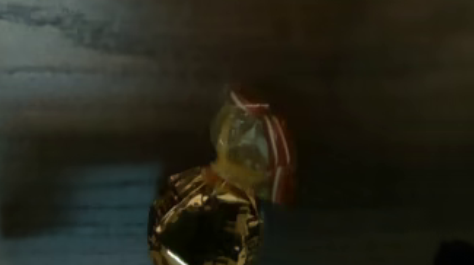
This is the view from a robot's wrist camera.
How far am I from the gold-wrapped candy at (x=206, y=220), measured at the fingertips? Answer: My estimate: 0.4 in.
